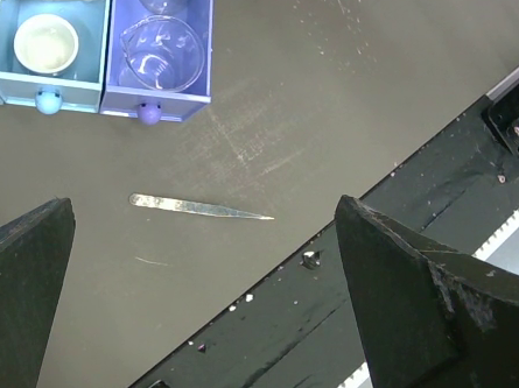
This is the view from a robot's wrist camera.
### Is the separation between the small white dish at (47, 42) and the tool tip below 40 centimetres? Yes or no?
Yes

